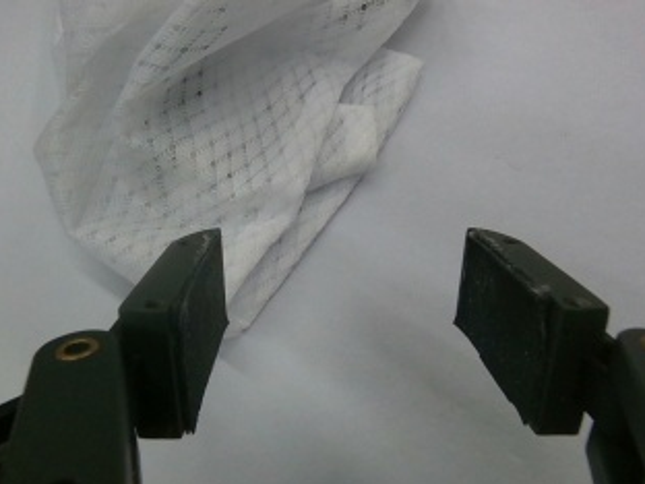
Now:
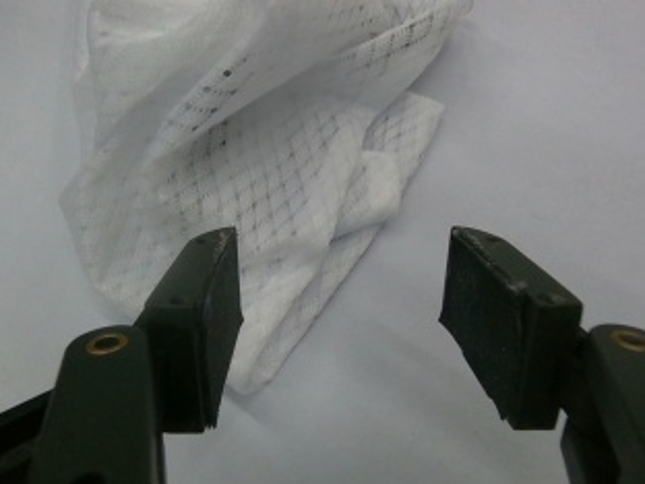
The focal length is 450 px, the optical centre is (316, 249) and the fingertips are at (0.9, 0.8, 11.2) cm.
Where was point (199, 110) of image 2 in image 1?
[169, 49]
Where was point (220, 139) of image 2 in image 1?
[195, 89]
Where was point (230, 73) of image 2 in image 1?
[199, 9]
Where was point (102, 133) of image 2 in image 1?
[73, 75]
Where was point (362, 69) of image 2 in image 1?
[340, 21]
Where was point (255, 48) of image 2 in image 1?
out of view
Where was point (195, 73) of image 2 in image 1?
[164, 12]
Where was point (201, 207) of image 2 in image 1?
[175, 153]
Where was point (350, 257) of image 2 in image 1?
[327, 208]
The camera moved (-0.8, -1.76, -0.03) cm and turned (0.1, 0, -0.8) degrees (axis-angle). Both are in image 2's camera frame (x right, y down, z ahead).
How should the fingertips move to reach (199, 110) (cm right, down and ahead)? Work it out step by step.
Same point in image 1: (169, 49)
Lens distortion: small
Corrected for the turn = (169, 49) rotated by (-0.1, 0, 0.8) degrees = (172, 48)
Shift in y = 48 - 110 = -62 px
Pixels from centre = 48 - 249 = -201 px
Depth = (focal length · move down - pixels from centre · move ahead) / shift = (450 · (-1.76) - (-201) · (-0.03)) / (-62) = (-792 - 6.03) / (-62) = -798.03 / (-62) = 12.9 cm
Right of the camera = (x - centre x) · depth / focal length = (199 - 316) · 12.9 / 450 = -3.4 cm
Down from the camera = (y - centre y) · depth / focal length = (110 - 249) · 12.9 / 450 = -4.0 cm
From the fingertips = (right, down, depth) - fingertips = (-3.4, -4.0, 12.9) - (0.9, 0.8, 11.2) = (-4.3, -4.8, 1.7) cm
Would closing now pinch that exact spot? no
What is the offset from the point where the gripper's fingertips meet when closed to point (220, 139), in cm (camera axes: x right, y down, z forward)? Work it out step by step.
Same point in image 1: (195, 89)
Lens distortion: small
Corrected for the turn = (195, 89) rotated by (-0.1, 0, 0.8) degrees = (197, 88)
Shift in y = 88 - 139 = -51 px
Pixels from centre = 88 - 249 = -161 px
Depth = (focal length · move down - pixels from centre · move ahead) / shift = (450 · (-1.76) - (-161) · (-0.03)) / (-51) = (-792 - 4.83) / (-51) = -796.83 / (-51) = 15.6 cm
Right of the camera = (x - centre x) · depth / focal length = (220 - 316) · 15.6 / 450 = -3.3 cm
Down from the camera = (y - centre y) · depth / focal length = (139 - 249) · 15.6 / 450 = -3.8 cm
From the fingertips = (right, down, depth) - fingertips = (-3.3, -3.8, 15.6) - (0.9, 0.8, 11.2) = (-4.2, -4.6, 4.4) cm
Would closing now pinch that exact spot? no
